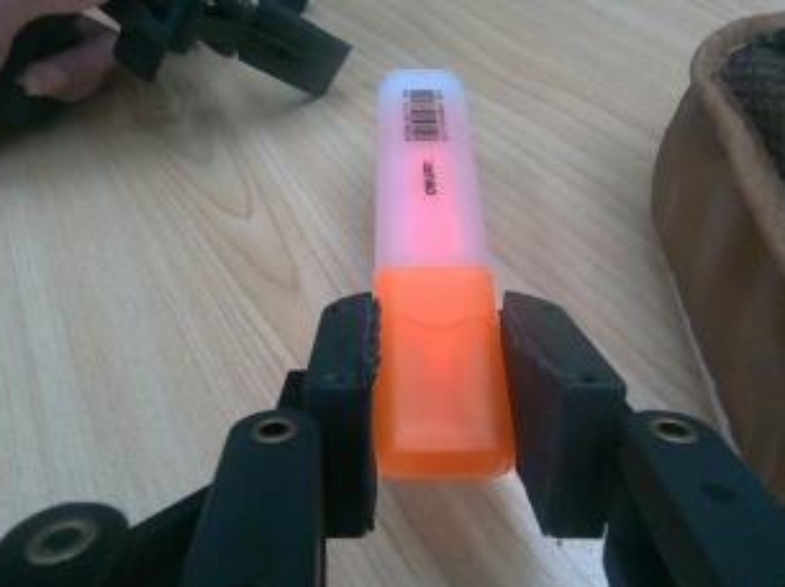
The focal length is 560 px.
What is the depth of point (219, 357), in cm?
15.8
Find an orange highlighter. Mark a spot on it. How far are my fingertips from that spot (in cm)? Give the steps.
Where the fingertips would meet: at (435, 339), depth ≈ 11.2 cm
Orange highlighter: at (442, 429), depth ≈ 8.5 cm
Forward = object depth − fingertip depth = 8.5 − 11.2 = -2.7 cm
Right of the fingertips ≈ -0.1 cm
Down from the fingertips ≈ 1.2 cm
Distance = √(forward² + right² + down²) = √((-2.7)² + (-0.1)² + 1.2²) = 3.0 cm
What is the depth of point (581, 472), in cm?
7.5
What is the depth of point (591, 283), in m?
0.156
